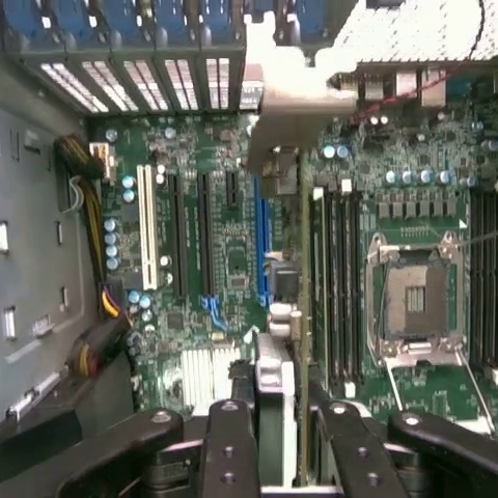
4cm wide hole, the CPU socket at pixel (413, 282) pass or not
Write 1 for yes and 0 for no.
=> 0
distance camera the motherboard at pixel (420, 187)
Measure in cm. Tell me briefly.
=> The distance between the lens and the motherboard at pixel (420, 187) is 30.6cm.
